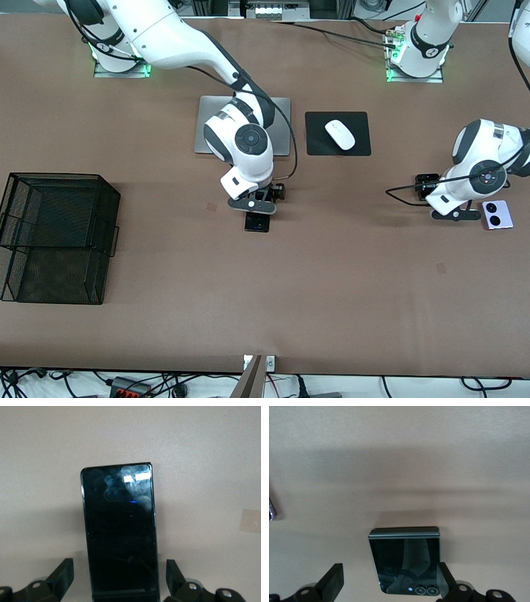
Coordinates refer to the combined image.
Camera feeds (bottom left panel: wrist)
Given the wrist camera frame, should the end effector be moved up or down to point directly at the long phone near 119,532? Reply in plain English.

Up, as the camera sees it.

